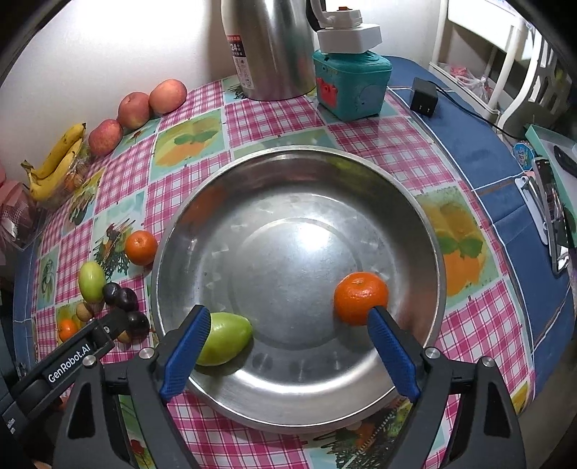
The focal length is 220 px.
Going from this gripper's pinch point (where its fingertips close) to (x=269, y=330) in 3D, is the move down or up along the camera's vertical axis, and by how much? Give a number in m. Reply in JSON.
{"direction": "down", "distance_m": 0.029}

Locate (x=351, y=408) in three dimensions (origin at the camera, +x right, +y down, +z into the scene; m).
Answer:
(0.043, 0.108, 0.116)

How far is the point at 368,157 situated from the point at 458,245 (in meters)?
0.133

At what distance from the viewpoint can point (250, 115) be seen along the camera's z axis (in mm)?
268

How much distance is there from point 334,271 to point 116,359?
250mm

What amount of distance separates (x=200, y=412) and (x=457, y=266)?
0.881 feet

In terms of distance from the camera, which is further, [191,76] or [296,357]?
[191,76]

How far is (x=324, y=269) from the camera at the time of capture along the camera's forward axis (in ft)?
0.592

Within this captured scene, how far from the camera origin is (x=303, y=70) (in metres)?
0.243

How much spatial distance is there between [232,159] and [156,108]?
241 mm

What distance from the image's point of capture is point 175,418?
141mm

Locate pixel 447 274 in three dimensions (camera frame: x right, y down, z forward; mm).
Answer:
(145, 24, 163)

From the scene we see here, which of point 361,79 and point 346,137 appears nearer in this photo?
point 361,79

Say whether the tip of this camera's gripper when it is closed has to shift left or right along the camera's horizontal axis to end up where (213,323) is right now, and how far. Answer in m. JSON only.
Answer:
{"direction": "left", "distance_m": 0.054}

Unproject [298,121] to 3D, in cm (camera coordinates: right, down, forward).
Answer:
(1.4, -16.3, 25.1)

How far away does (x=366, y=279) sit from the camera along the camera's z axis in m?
0.143

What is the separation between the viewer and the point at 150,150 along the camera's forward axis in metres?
0.271

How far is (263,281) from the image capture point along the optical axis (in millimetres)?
183

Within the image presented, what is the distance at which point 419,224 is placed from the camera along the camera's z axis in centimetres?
15.2

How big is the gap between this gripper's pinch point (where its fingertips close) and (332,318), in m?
0.053

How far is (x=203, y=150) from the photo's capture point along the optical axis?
0.820 feet

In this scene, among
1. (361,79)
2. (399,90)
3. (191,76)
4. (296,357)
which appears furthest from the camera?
(191,76)

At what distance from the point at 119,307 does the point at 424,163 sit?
0.365 meters

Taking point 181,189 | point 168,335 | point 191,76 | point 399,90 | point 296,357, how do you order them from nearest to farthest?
point 168,335, point 296,357, point 181,189, point 399,90, point 191,76

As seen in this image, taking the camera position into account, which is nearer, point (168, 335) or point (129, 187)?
point (168, 335)

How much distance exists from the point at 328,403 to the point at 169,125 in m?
0.426

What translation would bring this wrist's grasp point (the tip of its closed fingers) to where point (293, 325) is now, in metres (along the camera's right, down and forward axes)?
(0.004, 0.024, 0.038)
